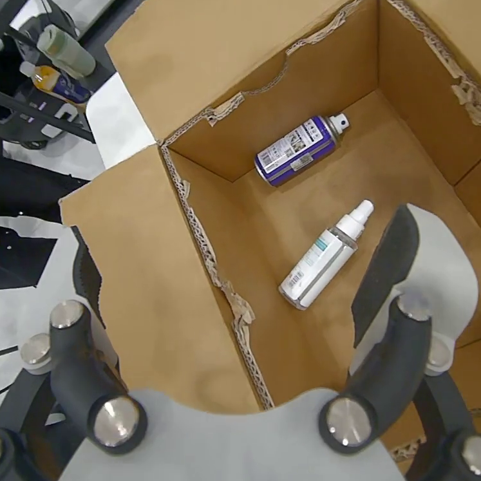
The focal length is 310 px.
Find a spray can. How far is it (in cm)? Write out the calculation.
Location: (315, 138)
Endpoints: (260, 175), (347, 117)
Size in pixels = √((347 − 260)² + (175 − 117)²) = 105 px
Actual size ≈ 11.9 cm
Depth = focal length × actual size / size in pixels = 310 × 11.9 / 105 = 35.1 cm
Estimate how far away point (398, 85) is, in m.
0.307
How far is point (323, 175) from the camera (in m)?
0.384
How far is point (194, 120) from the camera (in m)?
0.285
